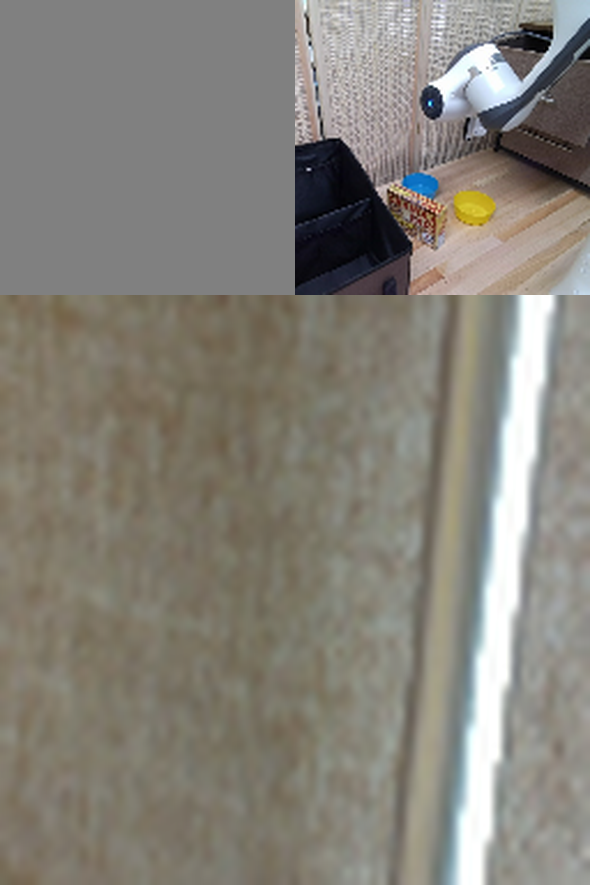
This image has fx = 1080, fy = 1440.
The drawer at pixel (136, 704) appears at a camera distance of 7.0 inches.
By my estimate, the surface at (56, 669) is 7.1 inches from the camera.
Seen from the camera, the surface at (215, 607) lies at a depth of 6.8 inches.
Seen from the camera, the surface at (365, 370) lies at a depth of 6.5 inches.
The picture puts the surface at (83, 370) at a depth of 6.9 inches.
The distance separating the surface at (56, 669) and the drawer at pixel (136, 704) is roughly 0.6 inches.
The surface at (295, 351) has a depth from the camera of 6.6 inches.
